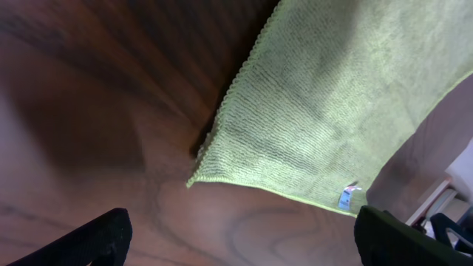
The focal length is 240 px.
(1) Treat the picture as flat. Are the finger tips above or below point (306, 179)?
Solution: below
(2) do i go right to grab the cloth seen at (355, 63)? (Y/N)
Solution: Y
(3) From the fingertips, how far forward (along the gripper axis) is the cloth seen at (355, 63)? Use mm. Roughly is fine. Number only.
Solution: 98
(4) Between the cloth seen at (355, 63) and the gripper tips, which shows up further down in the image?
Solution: the gripper tips
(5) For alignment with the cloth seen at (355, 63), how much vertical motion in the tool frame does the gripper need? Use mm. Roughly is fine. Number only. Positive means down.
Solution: -43
